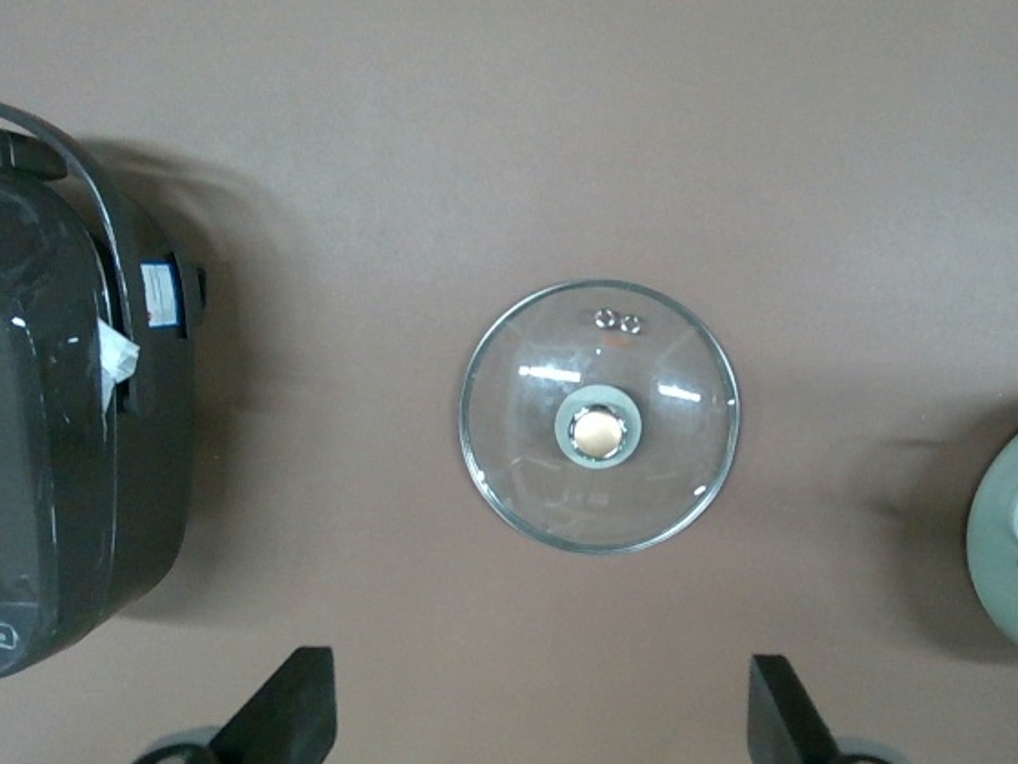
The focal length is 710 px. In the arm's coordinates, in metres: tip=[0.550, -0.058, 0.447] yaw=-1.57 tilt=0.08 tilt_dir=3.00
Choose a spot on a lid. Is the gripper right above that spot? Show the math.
Lid: pixel (600, 399)
Spot straight below the gripper: (579, 423)
Error right in the picture ≈ 0.017 m
Error up in the picture ≈ 0.017 m
Picture right, in the arm's axes = (cos(yaw), sin(yaw)) = (cos(-1.57), sin(-1.57)) = (0.001, -1.000)
Picture up, in the arm's axes = (-sin(yaw), cos(yaw)) = (1.000, 0.001)
Move = error right × picture right + error up × picture up = 0.017 × (0.001, -1.000) + 0.017 × (1.000, 0.001) = (0.017, -0.017) m
Target = tip + move = (0.550, -0.058) + (0.017, -0.017) = (0.567, -0.075) m
Distance to move = √(0.017² + (-0.017)²) = 0.024 m
Lined up (within 0.02 m)? 0.024 ≥ 0.02, so no
